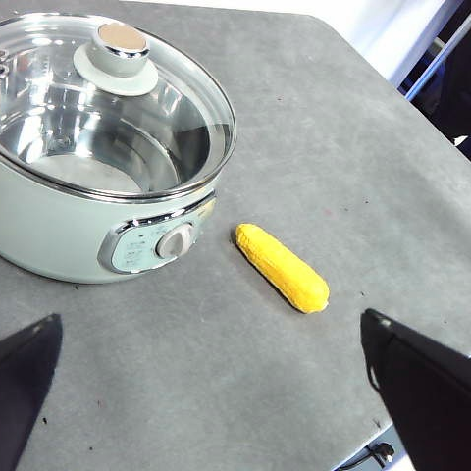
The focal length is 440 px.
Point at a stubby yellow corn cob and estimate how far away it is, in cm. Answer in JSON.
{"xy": [293, 277], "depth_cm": 49.1}
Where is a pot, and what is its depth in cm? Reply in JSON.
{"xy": [92, 136], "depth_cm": 50.5}
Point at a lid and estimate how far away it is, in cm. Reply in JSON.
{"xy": [58, 125], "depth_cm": 48.0}
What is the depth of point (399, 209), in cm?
70.5
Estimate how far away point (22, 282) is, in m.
0.41
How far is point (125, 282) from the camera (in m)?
0.45
